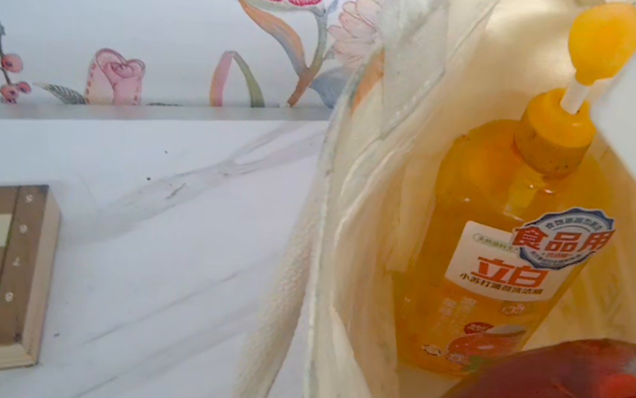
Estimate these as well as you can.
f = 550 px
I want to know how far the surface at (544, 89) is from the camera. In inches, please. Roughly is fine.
10 inches.
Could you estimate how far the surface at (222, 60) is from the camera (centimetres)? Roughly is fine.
56 centimetres.
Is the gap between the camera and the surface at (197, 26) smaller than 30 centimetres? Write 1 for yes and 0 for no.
0
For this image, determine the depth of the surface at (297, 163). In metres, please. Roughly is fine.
0.53 metres.
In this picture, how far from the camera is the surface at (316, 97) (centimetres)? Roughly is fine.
60 centimetres.
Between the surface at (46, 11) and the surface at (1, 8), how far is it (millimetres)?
31 millimetres.
